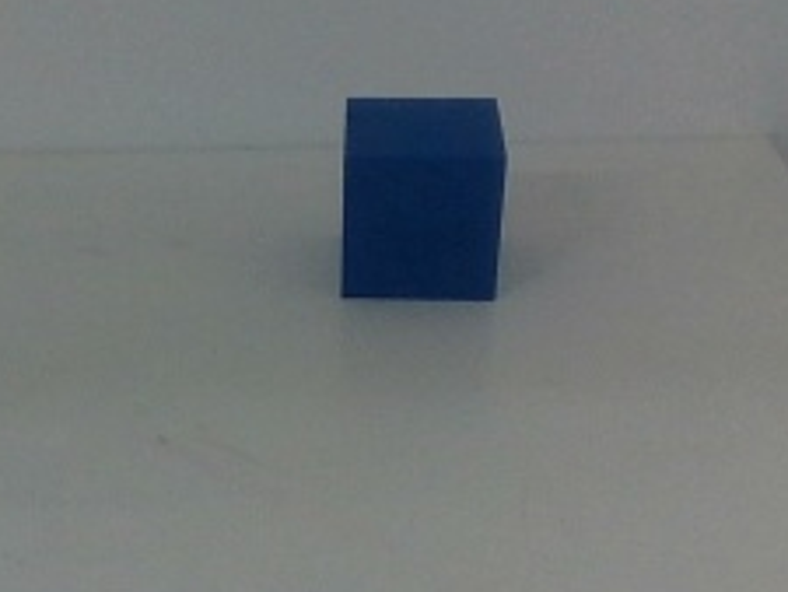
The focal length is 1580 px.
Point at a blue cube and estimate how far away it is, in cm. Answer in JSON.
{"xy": [425, 197], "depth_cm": 49.6}
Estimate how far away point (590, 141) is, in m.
0.64
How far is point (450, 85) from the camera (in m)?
0.63
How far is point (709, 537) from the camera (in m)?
0.40
